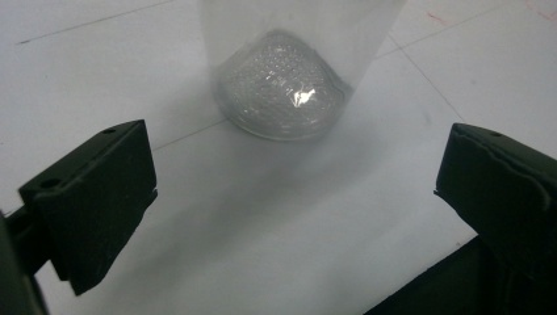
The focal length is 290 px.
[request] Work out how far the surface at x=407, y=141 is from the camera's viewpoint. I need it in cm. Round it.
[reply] 15 cm.
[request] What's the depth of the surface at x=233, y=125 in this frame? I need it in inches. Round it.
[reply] It's 6 in away.
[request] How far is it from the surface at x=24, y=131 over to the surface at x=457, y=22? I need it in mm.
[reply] Roughly 256 mm in a straight line.
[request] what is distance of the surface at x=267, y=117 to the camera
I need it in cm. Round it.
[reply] About 15 cm from the camera.
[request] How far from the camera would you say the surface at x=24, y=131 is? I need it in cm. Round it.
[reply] It's about 13 cm away.
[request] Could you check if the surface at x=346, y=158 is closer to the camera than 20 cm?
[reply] Yes.
